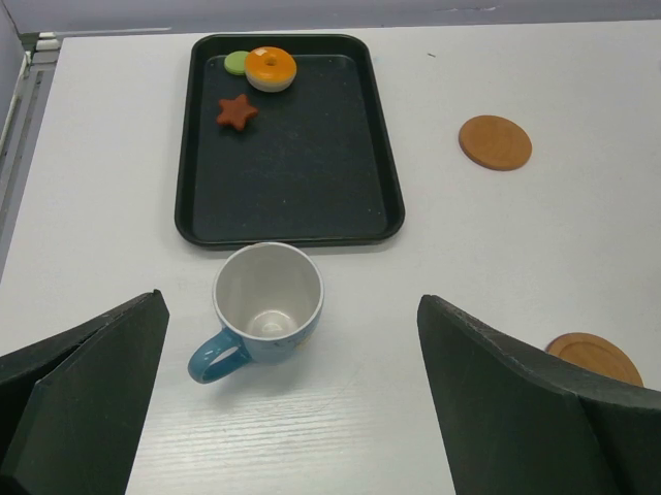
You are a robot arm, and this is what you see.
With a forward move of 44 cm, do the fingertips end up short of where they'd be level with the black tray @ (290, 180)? No
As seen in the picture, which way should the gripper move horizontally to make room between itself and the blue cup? Right
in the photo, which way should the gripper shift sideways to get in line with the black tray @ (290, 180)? Left
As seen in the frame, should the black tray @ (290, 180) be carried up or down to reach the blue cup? Down
